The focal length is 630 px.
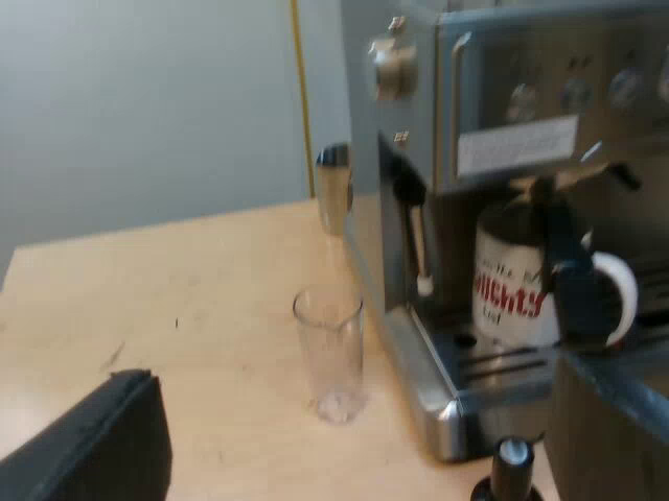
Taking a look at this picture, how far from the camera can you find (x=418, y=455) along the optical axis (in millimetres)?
481

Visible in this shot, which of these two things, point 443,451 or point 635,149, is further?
point 443,451

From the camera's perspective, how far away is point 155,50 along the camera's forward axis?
43.46 inches

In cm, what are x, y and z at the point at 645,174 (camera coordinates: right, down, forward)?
(24.6, -7.5, 51.9)

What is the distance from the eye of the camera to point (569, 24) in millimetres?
323

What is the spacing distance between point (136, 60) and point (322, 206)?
22.53 inches

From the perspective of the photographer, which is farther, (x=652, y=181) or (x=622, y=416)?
(x=652, y=181)

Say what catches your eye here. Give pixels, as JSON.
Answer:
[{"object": "measuring glass", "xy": [329, 350]}]

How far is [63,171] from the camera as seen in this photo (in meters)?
1.171

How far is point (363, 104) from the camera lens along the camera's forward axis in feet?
1.654

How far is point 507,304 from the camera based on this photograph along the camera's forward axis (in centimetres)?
47.0

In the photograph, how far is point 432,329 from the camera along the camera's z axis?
51.5 centimetres

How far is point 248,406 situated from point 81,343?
0.194m

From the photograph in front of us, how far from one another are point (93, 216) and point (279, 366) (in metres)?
0.810

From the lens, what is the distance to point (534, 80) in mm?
335

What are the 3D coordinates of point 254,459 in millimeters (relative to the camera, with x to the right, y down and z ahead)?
(-68, 148, 487)

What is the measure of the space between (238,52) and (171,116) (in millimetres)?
169

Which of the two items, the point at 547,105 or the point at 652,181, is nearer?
the point at 547,105
